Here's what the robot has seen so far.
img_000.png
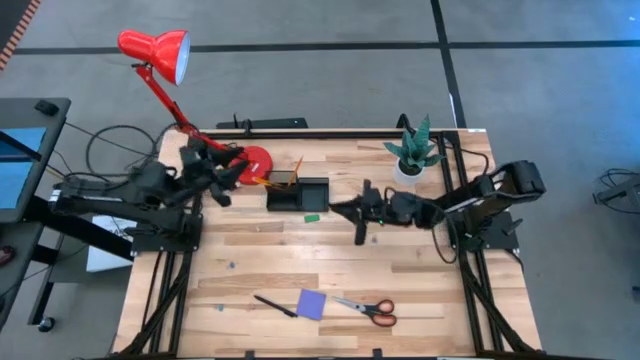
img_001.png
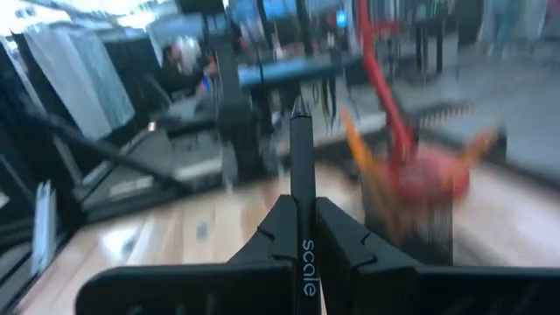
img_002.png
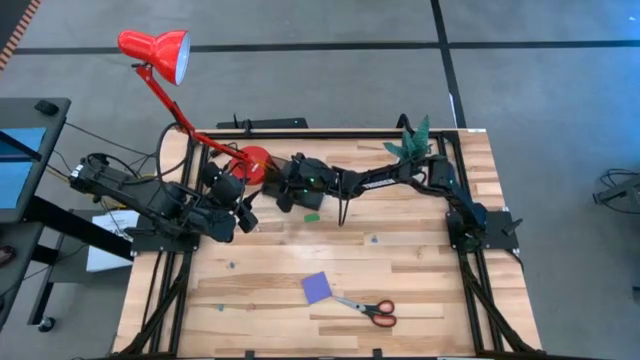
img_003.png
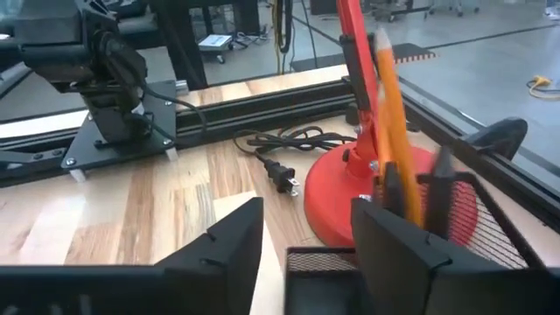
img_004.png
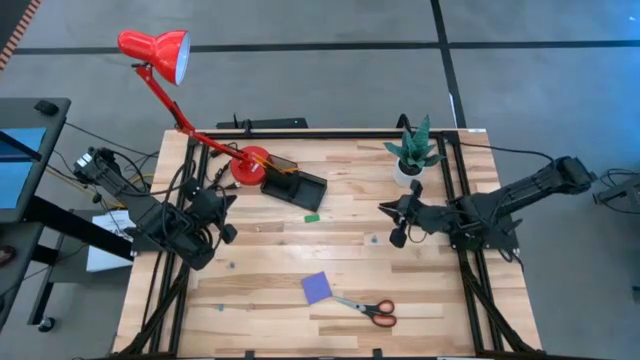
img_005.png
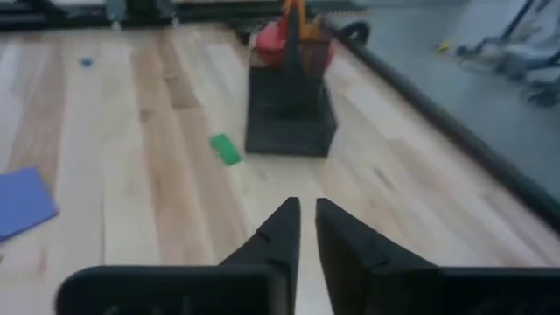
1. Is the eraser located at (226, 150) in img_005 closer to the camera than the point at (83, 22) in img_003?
no
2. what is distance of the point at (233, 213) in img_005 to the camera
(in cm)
28.9
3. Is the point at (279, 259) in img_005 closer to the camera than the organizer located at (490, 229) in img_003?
yes
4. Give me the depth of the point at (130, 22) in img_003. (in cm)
69.7
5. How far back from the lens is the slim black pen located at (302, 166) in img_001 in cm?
10.6
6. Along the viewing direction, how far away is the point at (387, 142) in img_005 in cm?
39.2
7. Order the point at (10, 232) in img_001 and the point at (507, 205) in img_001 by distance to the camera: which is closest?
point at (507, 205) in img_001
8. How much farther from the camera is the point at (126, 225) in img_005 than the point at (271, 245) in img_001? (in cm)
19.9
